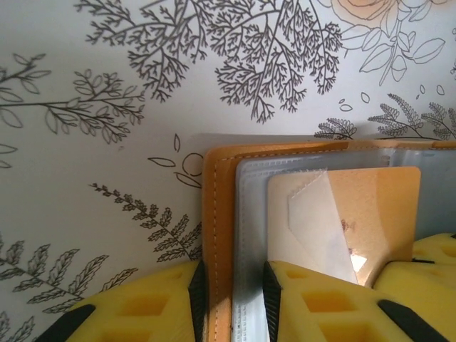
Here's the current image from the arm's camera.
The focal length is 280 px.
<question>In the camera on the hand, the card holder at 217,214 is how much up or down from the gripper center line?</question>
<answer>up 2.3 centimeters</answer>
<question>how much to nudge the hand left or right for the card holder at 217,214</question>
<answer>left 0.6 centimeters</answer>
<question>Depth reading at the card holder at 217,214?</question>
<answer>8.5 centimeters</answer>
